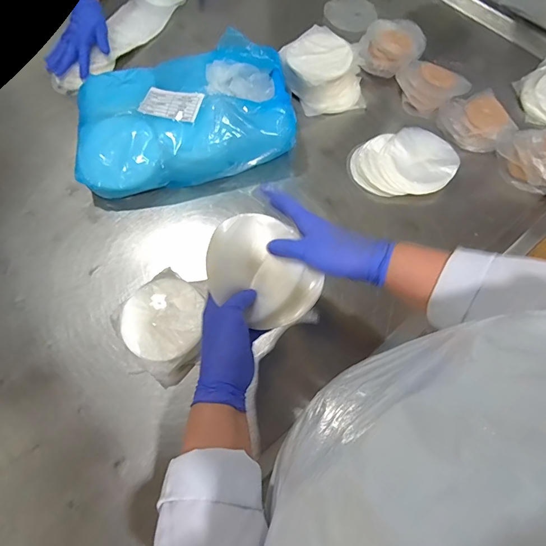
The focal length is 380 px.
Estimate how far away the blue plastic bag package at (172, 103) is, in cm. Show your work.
Edge pixels: (74, 167), (291, 94)
True size ≈ 42.6 cm
Size in the image = √((291 − 74)² + (167 − 94)²) = 229 px
Depth = focal length × true size / size in the image = 380 × 42.6 / 229 = 70.7 cm
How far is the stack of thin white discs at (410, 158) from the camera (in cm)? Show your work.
Edge pixels: (349, 164), (460, 158)
True size ≈ 20.0 cm
Size in the image = √((460 − 349)² + (164 − 158)²) = 111 px
Depth = focal length × true size / size in the image = 380 × 20.0 / 111 = 68.5 cm
